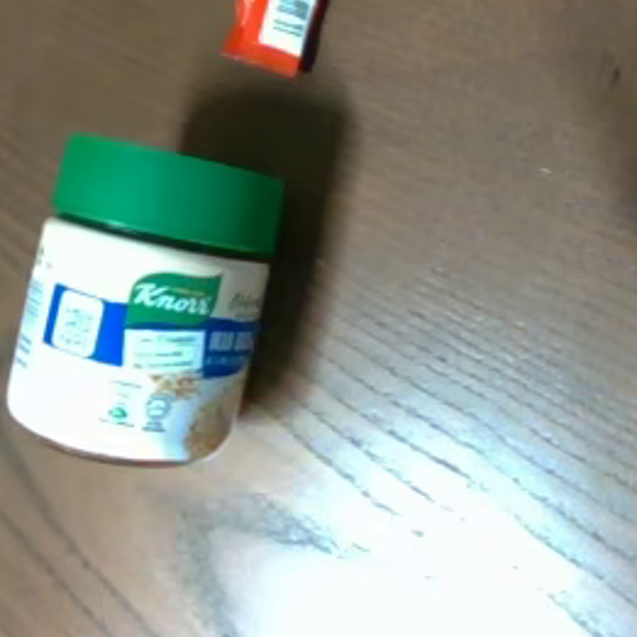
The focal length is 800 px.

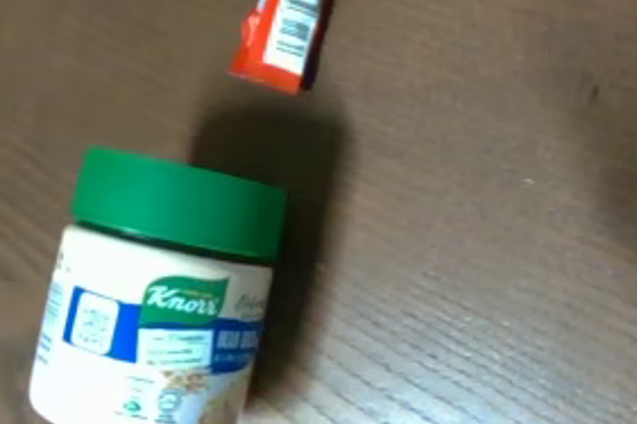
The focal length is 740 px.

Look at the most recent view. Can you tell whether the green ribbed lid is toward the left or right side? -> Left
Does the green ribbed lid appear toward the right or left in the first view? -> Left
